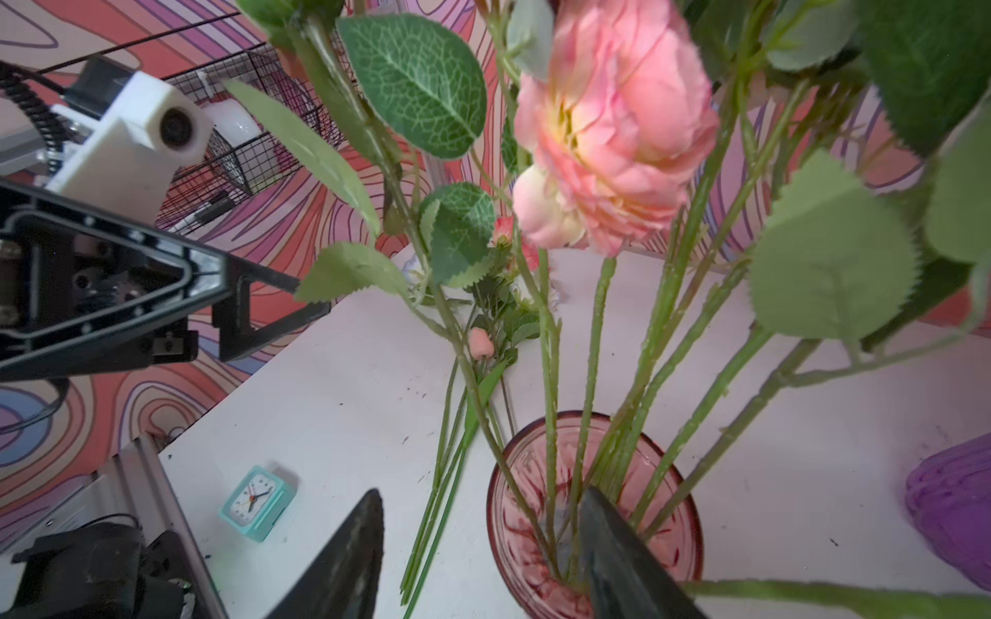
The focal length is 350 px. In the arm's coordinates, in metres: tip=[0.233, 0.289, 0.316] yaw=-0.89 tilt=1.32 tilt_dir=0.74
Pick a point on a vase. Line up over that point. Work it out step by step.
Vase: pixel (528, 585)
Going straight down, the gripper lands at: (515, 593)
Offset right in the picture ≈ 0.005 m
Offset up in the picture ≈ 0.003 m
Picture right, in the arm's axes = (cos(yaw), sin(yaw)) = (cos(-0.89), sin(-0.89)) = (0.629, -0.777)
Picture up, in the arm's axes = (-sin(yaw), cos(yaw)) = (0.777, 0.629)
Move = offset right * picture right + offset up * picture up = 0.005 * (0.629, -0.777) + 0.003 * (0.777, 0.629) = (0.005, -0.002) m
Goal = tip + move = (0.233, 0.289) + (0.005, -0.002) = (0.238, 0.287) m
Length of the move = sqrt(0.005^2 + (-0.002)^2) = 0.005 m
Lined up to begin with (within 0.02 m)? 0.005 < 0.02, so yes
